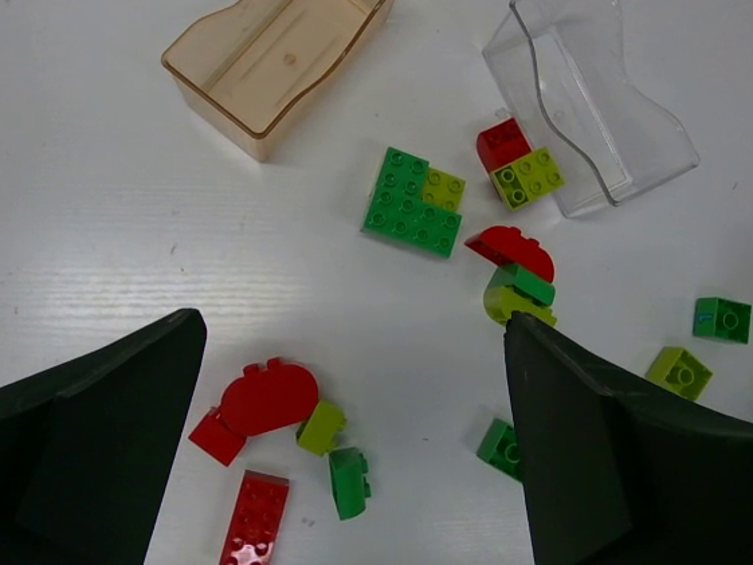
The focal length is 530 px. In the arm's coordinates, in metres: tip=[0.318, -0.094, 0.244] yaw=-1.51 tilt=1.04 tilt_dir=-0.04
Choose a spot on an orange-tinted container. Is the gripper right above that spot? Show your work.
Orange-tinted container: at (258, 59)
Where the gripper would land: (299, 336)
Offset right in the picture: about -0.038 m
Offset up in the picture: about 0.205 m
Picture right, in the arm's axes = (cos(yaw), sin(yaw)) = (cos(-1.51), sin(-1.51)) = (0.061, -0.998)
Picture up, in the arm's axes = (-sin(yaw), cos(yaw)) = (0.998, 0.061)
Move = offset right * picture right + offset up * picture up = -0.038 * (0.061, -0.998) + 0.205 * (0.998, 0.061) = (0.202, 0.050) m
Goal = tip + move = (0.318, -0.094) + (0.202, 0.050) = (0.520, -0.044) m
Distance to move = sqrt(0.202^2 + 0.050^2) = 0.208 m
Lined up (within 0.02 m)? 0.208 >= 0.02, so no
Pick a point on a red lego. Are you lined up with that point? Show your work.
Red lego: at (246, 556)
Where the gripper would land: (299, 336)
Offset right in the picture: about -0.032 m
Offset up in the picture: about -0.141 m
Picture right, in the arm's axes = (cos(yaw), sin(yaw)) = (cos(-1.51), sin(-1.51)) = (0.061, -0.998)
Picture up, in the arm's axes = (-sin(yaw), cos(yaw)) = (0.998, 0.061)
Move = offset right * picture right + offset up * picture up = -0.032 * (0.061, -0.998) + (-0.141) * (0.998, 0.061) = (-0.143, 0.023) m
Goal = tip + move = (0.318, -0.094) + (-0.143, 0.023) = (0.175, -0.071) m
Distance to move = sqrt((-0.143)^2 + 0.023^2) = 0.145 m
Lined up (within 0.02 m)? 0.145 >= 0.02, so no
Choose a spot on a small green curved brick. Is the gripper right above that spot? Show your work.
Small green curved brick: at (675, 371)
Where the gripper would land: (299, 336)
Offset right in the picture: about 0.283 m
Offset up in the picture: about -0.024 m
Picture right, in the arm's axes = (cos(yaw), sin(yaw)) = (cos(-1.51), sin(-1.51)) = (0.061, -0.998)
Picture up, in the arm's axes = (-sin(yaw), cos(yaw)) = (0.998, 0.061)
Move = offset right * picture right + offset up * picture up = 0.283 * (0.061, -0.998) + (-0.024) * (0.998, 0.061) = (-0.007, -0.284) m
Goal = tip + move = (0.318, -0.094) + (-0.007, -0.284) = (0.311, -0.378) m
Distance to move = sqrt((-0.007)^2 + (-0.284)^2) = 0.284 m
Lined up (within 0.02 m)? 0.284 >= 0.02, so no
